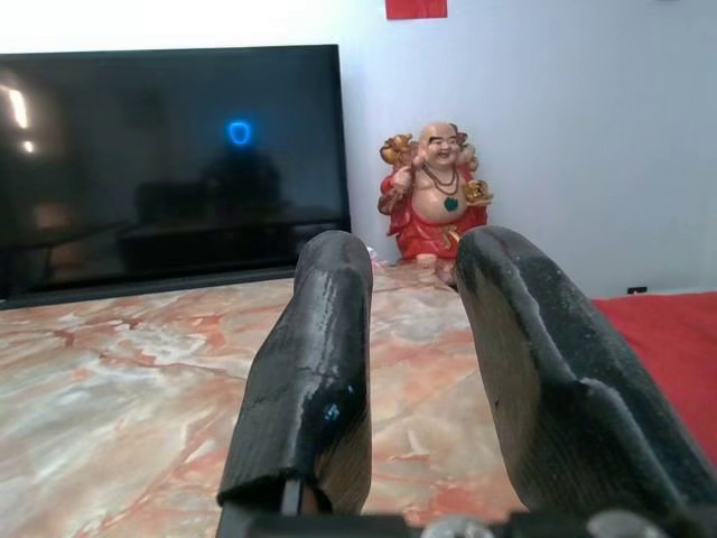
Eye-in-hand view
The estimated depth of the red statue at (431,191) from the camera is 126.8 cm.
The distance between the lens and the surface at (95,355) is 58.0 cm.
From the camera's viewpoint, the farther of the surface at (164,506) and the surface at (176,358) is the surface at (176,358).
